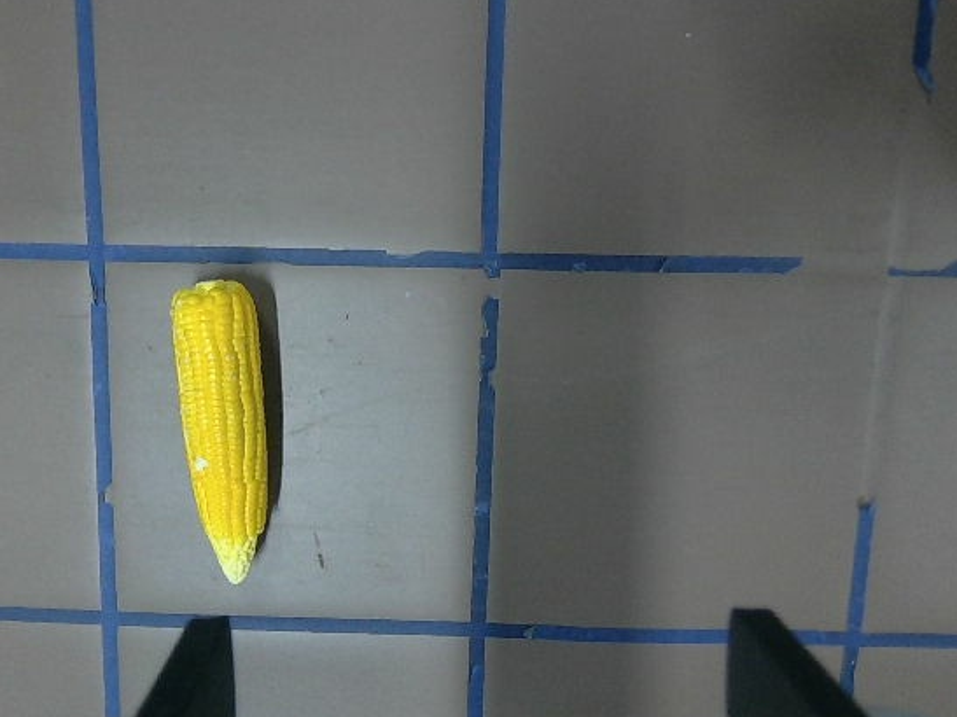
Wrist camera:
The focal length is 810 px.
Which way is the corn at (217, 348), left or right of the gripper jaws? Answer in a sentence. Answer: Measured against the claw, the corn at (217, 348) lies left.
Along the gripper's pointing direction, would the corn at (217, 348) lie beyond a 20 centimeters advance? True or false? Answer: true
